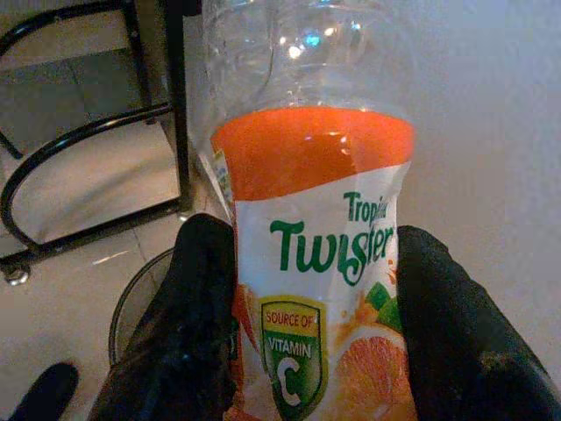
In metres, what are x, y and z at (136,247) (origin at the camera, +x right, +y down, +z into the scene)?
(-0.317, 0.083, 0.767)

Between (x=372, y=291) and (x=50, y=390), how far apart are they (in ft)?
2.476

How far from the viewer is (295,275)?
0.215 feet

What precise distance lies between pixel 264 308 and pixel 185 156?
61.7cm

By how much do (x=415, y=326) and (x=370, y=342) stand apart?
0.011m

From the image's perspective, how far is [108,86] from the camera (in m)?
0.840

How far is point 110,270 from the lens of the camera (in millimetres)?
736

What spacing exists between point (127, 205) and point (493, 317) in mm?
819

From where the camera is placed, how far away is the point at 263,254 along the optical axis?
0.220ft

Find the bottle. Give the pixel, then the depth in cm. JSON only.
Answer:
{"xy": [313, 264], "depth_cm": 6.5}

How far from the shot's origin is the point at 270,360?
0.068m

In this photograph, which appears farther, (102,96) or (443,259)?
(102,96)

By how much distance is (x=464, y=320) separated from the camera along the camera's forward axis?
6.3cm

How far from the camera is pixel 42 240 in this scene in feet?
2.324

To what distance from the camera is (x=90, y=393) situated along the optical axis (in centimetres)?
64.0

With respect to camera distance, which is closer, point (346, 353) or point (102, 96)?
point (346, 353)

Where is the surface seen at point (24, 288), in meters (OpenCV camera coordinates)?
(-0.503, 0.154, 0.688)
